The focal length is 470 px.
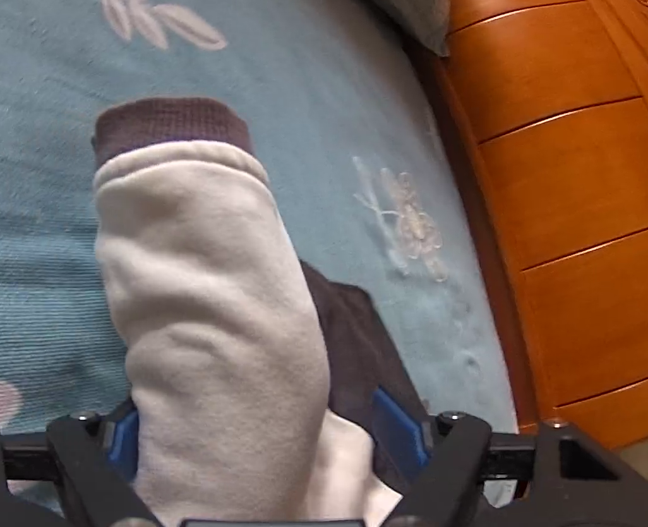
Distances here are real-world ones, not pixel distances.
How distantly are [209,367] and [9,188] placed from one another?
11.9 centimetres

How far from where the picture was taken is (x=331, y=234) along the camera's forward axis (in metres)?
0.378

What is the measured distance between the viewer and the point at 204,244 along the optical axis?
4.67 inches

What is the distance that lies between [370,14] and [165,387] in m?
0.850

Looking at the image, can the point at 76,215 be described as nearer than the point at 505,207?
Yes

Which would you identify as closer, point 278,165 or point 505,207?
point 278,165

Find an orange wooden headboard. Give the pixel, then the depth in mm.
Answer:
(594,171), 798 mm

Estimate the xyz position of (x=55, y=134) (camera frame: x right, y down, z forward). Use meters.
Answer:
(-0.120, -0.060, 0.182)

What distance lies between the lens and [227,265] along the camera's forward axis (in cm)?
12.0

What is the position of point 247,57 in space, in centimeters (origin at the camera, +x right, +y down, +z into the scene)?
(-5.8, -16.7, 35.2)

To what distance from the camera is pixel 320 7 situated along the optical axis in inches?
22.27

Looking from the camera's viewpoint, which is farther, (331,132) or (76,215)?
(331,132)

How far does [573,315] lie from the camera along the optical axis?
2.575ft

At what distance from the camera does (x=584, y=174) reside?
0.803 metres

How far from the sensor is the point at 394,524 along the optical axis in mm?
64

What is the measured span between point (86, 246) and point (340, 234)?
0.237 meters

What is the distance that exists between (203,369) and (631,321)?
87.8 cm

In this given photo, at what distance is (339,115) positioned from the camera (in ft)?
1.576
